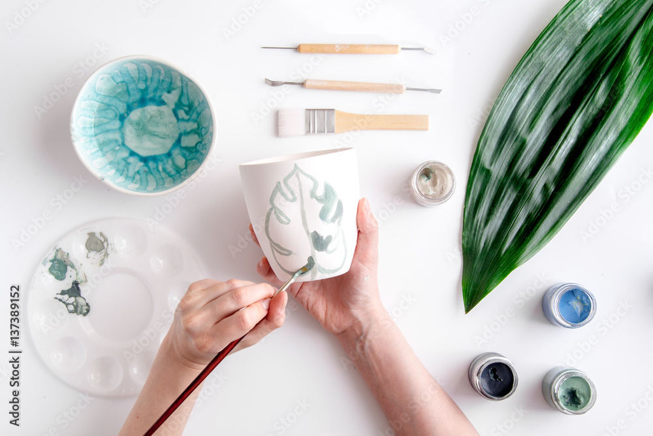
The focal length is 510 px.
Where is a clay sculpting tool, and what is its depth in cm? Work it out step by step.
Location: (352, 86)
Endpoints: (265, 82), (441, 90)
Size in pixels = √((441 - 265)² + (90 - 82)²) = 176 px
True size ≈ 17.5 cm
Depth = focal length · true size / size in pixels = 510 · 17.5 / 176 = 50.7 cm
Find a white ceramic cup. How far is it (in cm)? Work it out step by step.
Location: (305, 211)
Endpoints: (293, 155), (318, 279)
Size in pixels = √((318 - 293)² + (279 - 155)²) = 126 px
True size ≈ 9.6 cm
Depth = focal length · true size / size in pixels = 510 · 9.6 / 126 = 38.9 cm
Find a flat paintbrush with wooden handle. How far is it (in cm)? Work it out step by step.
Location: (342, 122)
Endpoints: (278, 122), (427, 122)
Size in pixels = 427 - 278 = 149 px
True size ≈ 14.7 cm
Depth = focal length · true size / size in pixels = 510 · 14.7 / 149 = 50.3 cm
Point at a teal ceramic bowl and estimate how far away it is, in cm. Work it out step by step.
Location: (142, 126)
Endpoints: (77, 96), (207, 155)
Size in pixels = √((207 - 77)² + (155 - 96)²) = 143 px
True size ≈ 13.7 cm
Depth = focal length · true size / size in pixels = 510 · 13.7 / 143 = 48.9 cm
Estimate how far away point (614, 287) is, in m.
0.526
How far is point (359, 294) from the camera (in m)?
0.478
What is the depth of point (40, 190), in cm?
50.4
